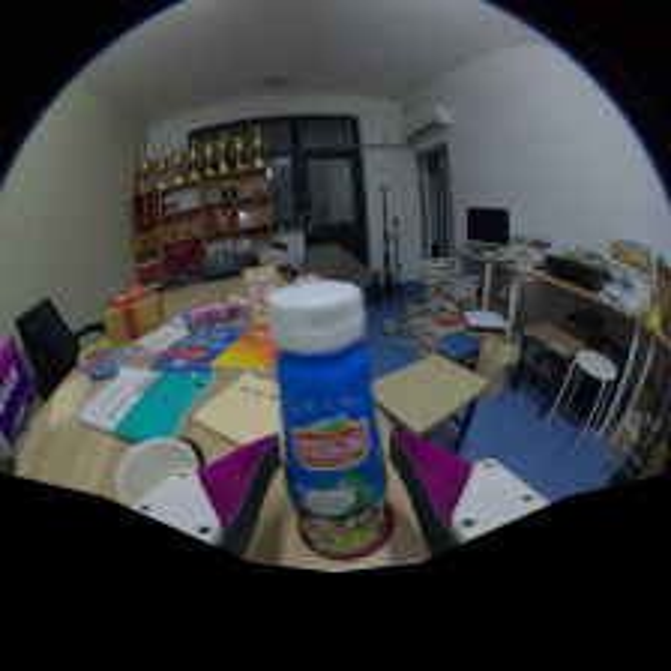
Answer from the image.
Question: The spot at pixel (540, 256) is less than 60 centimetres from camera, true? Reply YES or NO.
Answer: NO

Question: The spot at pixel (387, 139) is less than 210 centimetres from camera, true? Reply YES or NO.
Answer: NO

Question: The spot at pixel (202, 181) is less than 500 centimetres from camera, true? Reply YES or NO.
Answer: YES

